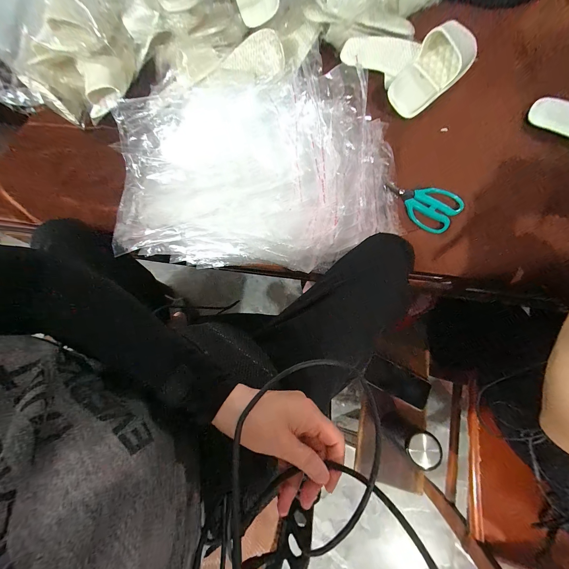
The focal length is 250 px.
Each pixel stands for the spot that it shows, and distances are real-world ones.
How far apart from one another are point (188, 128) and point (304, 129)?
25.4cm

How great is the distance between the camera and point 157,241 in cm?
45.3

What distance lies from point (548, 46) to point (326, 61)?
50.6cm

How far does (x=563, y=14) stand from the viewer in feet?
1.864

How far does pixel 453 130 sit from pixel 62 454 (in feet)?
2.415

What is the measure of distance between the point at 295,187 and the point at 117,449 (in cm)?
43.9

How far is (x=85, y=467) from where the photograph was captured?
0.159 m

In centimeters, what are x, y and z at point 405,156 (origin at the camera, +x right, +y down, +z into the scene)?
(25.3, -26.7, 51.5)

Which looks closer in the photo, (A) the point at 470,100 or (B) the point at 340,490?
(A) the point at 470,100

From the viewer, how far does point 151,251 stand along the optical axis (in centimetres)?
52.0

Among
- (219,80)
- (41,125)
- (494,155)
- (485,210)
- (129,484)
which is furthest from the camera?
(41,125)

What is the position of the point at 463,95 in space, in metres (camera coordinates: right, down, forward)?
(0.372, -0.393, 0.512)

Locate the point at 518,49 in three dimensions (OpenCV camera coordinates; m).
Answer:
(0.536, -0.538, 0.564)

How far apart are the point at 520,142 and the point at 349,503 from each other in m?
1.196

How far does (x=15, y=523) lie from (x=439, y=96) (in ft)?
2.610

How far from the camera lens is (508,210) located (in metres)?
0.405

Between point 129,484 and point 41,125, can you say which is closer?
point 129,484

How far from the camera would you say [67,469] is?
156 millimetres

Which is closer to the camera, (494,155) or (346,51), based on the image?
(494,155)

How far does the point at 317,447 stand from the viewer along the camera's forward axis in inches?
9.49

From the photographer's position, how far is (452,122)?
50.4 centimetres

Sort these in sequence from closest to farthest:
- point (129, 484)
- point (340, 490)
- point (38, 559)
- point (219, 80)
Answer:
point (38, 559), point (129, 484), point (219, 80), point (340, 490)

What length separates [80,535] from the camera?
136mm
